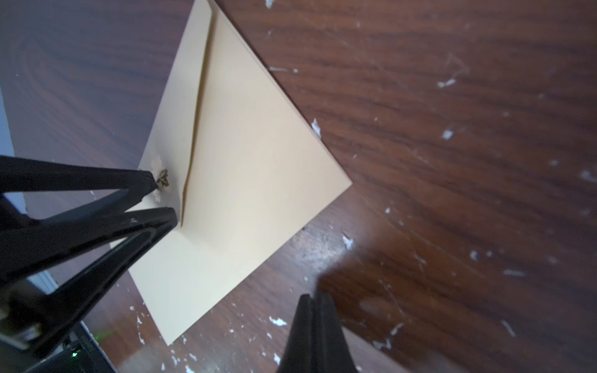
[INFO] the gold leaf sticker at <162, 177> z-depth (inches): 5.5
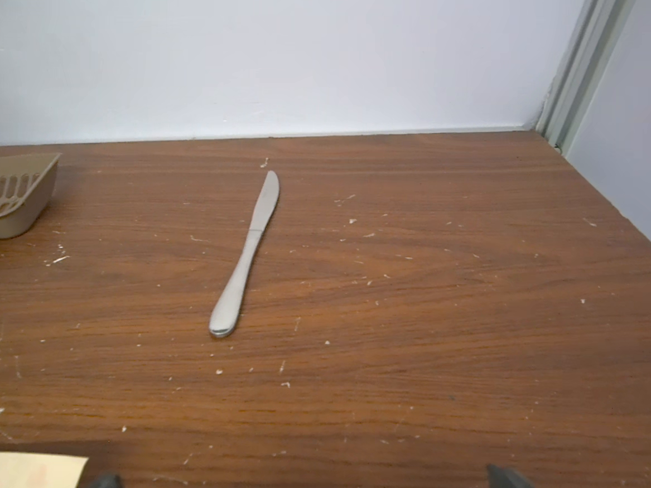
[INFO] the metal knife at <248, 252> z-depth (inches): 12.2
